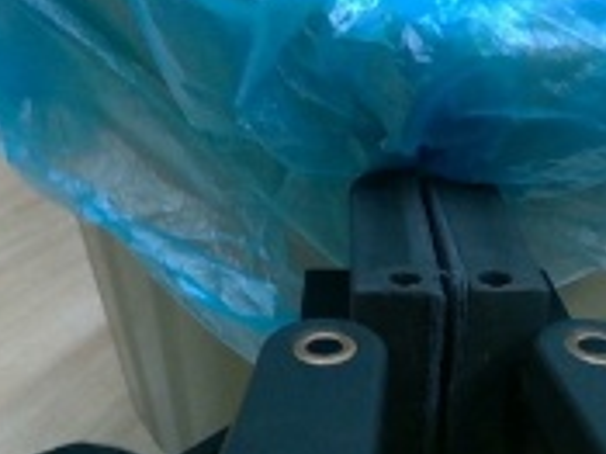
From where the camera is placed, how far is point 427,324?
78 millimetres

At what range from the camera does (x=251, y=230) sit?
0.126 m

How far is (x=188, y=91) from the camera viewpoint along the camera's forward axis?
0.113m

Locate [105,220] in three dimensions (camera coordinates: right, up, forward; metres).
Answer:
(-0.035, 0.001, 0.138)

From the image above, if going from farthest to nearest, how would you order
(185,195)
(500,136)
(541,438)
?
1. (185,195)
2. (500,136)
3. (541,438)

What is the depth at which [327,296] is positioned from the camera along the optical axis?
0.089 m

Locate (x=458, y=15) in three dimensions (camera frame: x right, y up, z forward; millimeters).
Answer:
(18, 24, 85)

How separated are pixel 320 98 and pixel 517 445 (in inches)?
1.91

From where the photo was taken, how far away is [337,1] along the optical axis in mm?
87

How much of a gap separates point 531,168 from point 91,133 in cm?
7.7

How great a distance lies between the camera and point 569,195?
0.101 meters

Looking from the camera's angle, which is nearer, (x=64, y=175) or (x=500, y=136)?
(x=500, y=136)

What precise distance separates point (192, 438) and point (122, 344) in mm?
34

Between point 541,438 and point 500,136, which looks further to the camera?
point 500,136

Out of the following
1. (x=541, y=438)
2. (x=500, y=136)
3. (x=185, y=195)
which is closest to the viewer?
(x=541, y=438)

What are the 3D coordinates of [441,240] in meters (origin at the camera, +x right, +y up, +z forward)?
(0.016, -0.002, 0.088)

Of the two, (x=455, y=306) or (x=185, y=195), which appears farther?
(x=185, y=195)

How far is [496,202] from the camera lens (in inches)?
3.78

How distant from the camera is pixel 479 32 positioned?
0.085 meters

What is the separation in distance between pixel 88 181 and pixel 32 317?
0.161 metres

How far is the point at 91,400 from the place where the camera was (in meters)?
0.262

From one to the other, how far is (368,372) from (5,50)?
85 mm
